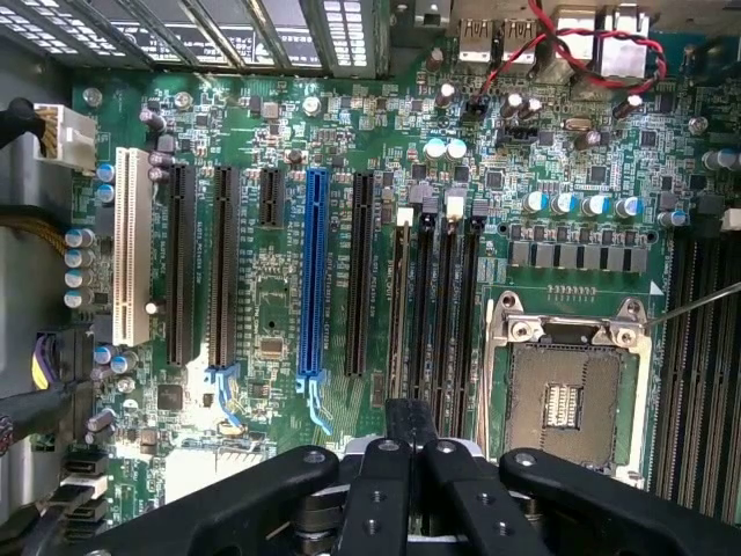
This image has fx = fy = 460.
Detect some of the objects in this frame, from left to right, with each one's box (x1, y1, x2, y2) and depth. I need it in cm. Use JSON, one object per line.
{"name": "white power connector", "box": [34, 103, 97, 174], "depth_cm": 18.8}
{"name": "green motherboard", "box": [73, 35, 741, 524], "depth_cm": 20.1}

